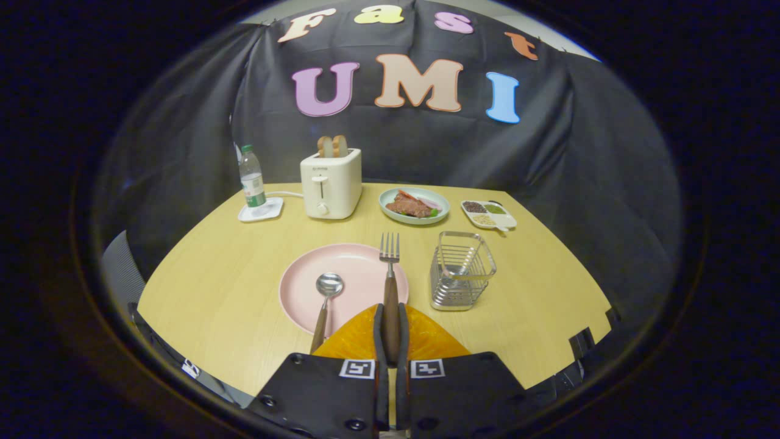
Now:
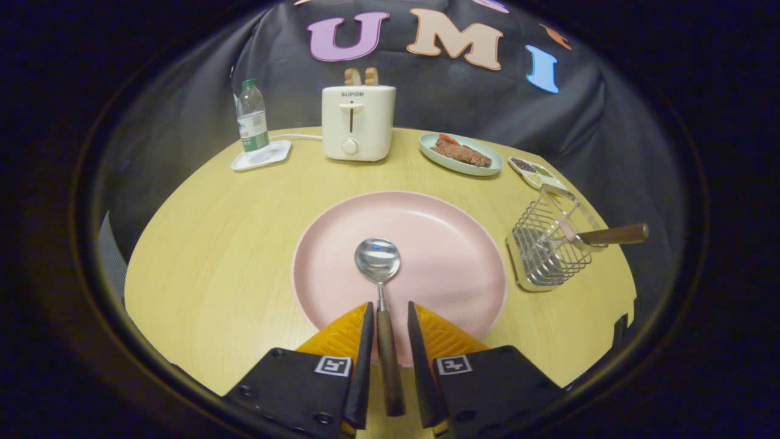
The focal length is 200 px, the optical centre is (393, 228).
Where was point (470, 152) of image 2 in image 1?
[416, 205]
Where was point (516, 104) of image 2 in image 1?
[477, 144]
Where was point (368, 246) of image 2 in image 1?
[324, 276]
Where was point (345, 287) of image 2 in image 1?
[310, 300]
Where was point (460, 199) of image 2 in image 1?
[401, 244]
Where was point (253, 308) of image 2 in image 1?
[255, 311]
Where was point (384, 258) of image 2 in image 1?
[332, 284]
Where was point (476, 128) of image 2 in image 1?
[441, 174]
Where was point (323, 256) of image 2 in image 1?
[299, 283]
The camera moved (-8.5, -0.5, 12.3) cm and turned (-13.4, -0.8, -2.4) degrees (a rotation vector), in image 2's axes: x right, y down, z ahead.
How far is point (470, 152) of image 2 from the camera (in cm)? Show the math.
Match in image 1: (416, 205)
Lens distortion: too large to triangulate
Depth by eye ≈ 36.7 cm
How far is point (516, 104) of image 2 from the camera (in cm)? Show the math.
Match in image 1: (477, 144)
Lens distortion: too large to triangulate
Depth by eye ≈ 51.3 cm
